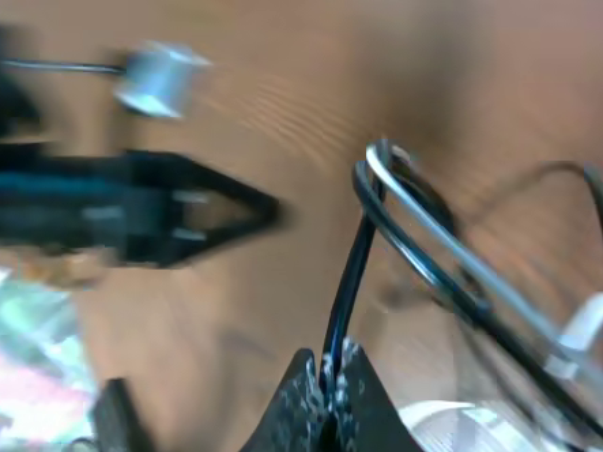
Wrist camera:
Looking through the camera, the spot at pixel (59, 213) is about 0.25m away.
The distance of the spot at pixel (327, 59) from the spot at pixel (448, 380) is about 0.38m.
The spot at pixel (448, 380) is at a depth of 0.30m.
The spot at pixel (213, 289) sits 0.54m from the camera.
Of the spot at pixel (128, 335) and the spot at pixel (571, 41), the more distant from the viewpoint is the spot at pixel (128, 335).
